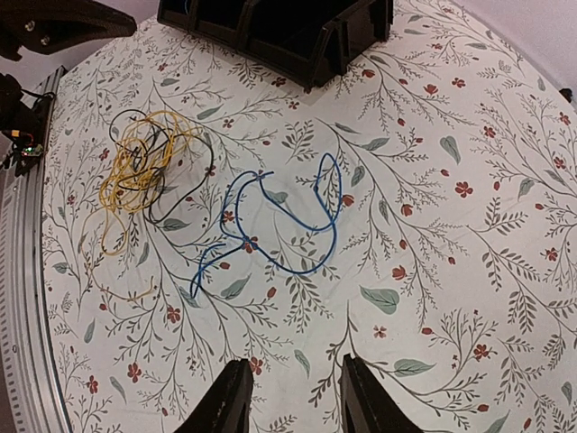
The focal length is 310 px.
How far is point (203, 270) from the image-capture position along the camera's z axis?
26.6 cm

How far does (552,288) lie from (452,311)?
4.10 inches

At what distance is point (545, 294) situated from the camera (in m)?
0.196

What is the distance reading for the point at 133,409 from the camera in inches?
8.82

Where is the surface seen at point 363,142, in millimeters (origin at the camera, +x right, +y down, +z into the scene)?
(72, -70, 287)

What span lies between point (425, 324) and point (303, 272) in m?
0.108

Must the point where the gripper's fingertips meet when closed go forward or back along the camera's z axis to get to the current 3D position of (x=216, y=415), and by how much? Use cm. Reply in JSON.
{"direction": "back", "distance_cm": 3.1}

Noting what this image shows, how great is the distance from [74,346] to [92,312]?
4.9 centimetres

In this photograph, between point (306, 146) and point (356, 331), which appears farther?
point (306, 146)

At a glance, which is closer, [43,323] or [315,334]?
[315,334]

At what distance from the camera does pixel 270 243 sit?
0.264 metres

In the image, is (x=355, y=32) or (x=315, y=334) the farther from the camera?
(x=355, y=32)

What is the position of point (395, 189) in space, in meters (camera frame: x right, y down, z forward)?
(0.094, -0.022, 0.262)

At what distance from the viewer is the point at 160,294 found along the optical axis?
265 millimetres

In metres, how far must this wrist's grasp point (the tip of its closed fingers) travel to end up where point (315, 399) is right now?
0.146

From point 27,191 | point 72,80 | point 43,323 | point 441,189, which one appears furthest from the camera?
point 72,80

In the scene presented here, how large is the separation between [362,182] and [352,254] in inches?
2.65

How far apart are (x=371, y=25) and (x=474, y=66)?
13.7 cm

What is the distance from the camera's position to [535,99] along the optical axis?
10.61 inches

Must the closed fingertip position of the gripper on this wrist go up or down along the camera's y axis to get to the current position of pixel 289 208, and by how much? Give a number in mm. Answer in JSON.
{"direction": "up", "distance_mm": 57}

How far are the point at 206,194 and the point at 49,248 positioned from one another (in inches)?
9.63

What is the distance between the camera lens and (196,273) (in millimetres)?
266

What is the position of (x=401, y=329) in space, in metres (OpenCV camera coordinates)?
(0.086, 0.089, 0.216)

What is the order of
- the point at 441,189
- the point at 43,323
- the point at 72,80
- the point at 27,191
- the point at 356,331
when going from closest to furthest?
the point at 356,331 < the point at 441,189 < the point at 43,323 < the point at 27,191 < the point at 72,80

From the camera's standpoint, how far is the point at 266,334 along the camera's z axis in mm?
235

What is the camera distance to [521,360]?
0.596 ft

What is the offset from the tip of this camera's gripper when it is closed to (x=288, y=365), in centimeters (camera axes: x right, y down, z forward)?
(-0.3, 6.6, 12.8)
